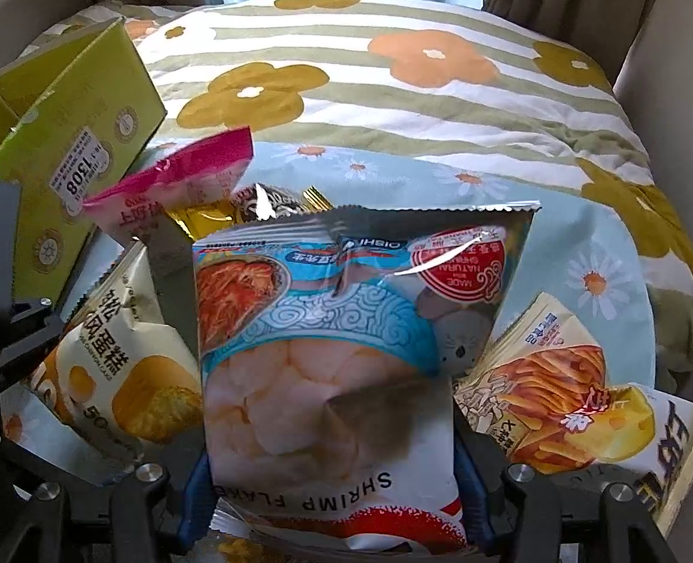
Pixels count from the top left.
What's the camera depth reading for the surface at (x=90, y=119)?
8.1 inches.
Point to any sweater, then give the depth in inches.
I don't see any sweater in this image.
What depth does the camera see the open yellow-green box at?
Somewhere near 6.8 inches.
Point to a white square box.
I don't see any white square box in this image.
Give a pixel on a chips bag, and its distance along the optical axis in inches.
(x=559, y=395), 4.8 inches
